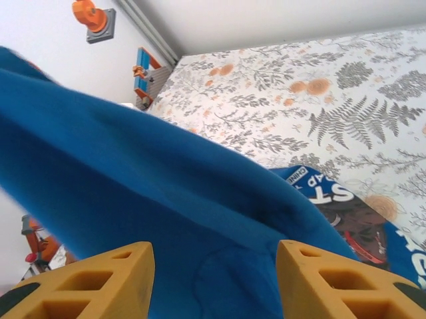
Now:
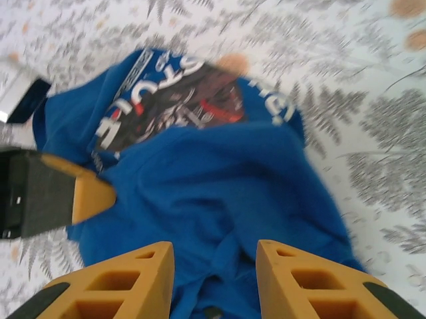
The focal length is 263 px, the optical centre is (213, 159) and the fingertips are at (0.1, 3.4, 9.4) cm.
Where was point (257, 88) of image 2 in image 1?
[405, 239]
